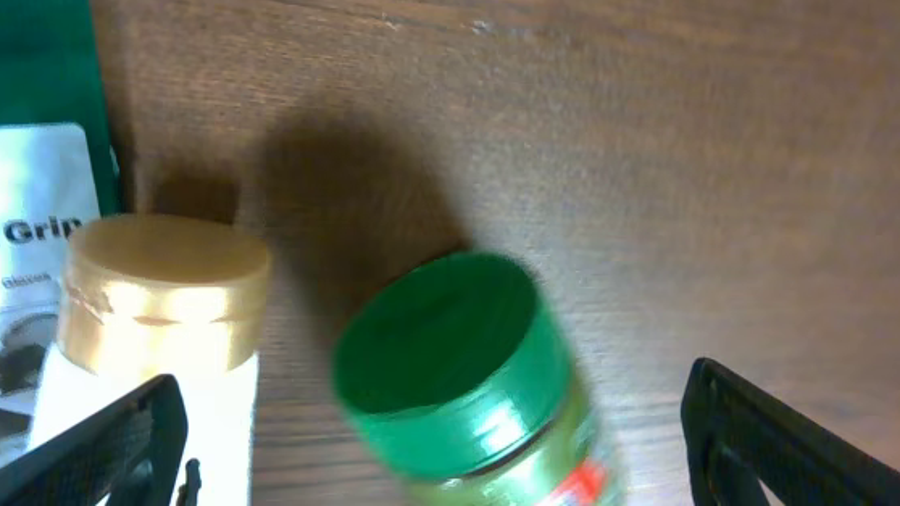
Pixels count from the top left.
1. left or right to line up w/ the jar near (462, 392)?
Right
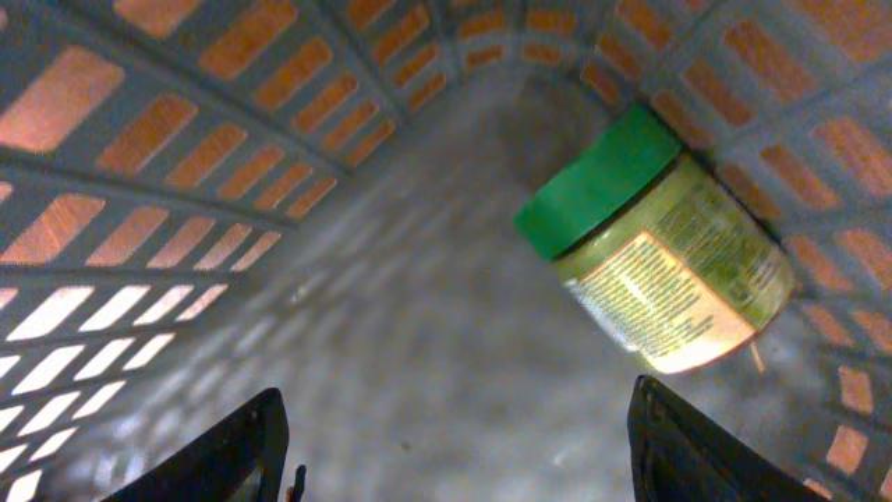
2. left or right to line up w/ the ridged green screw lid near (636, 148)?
Right
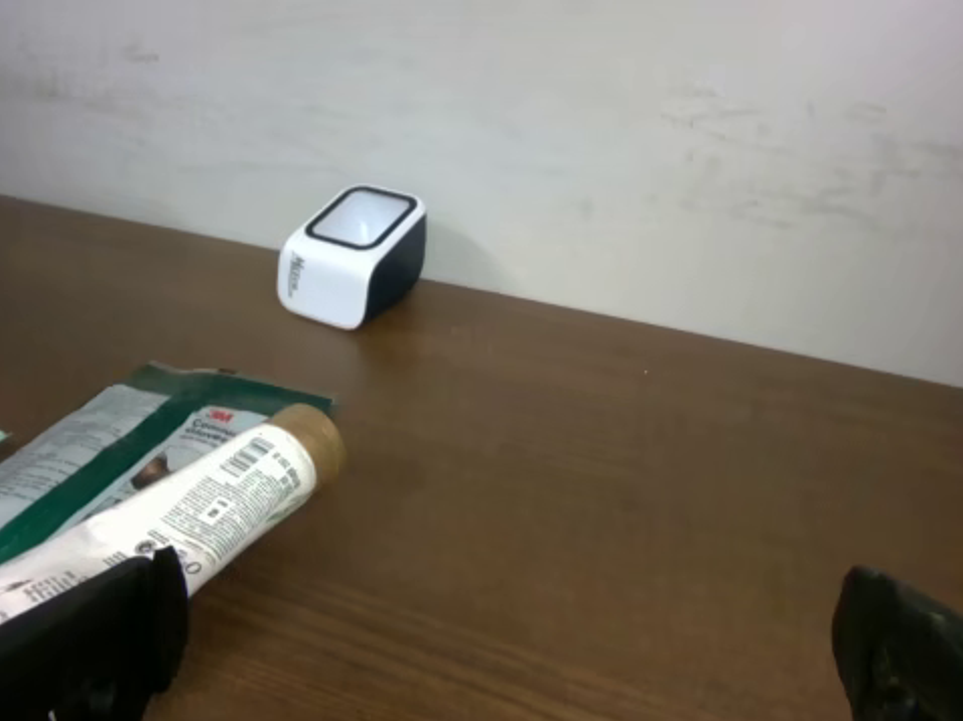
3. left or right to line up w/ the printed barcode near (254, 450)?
Left
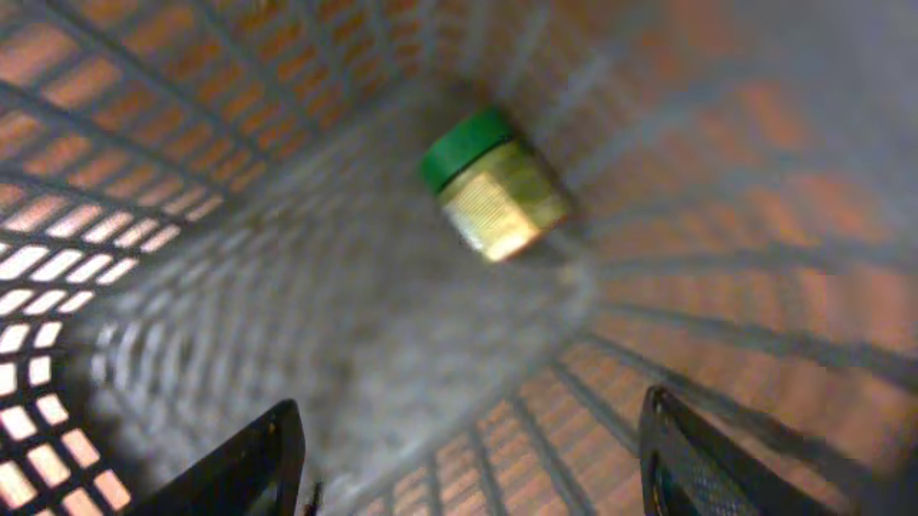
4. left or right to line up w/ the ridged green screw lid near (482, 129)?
Right
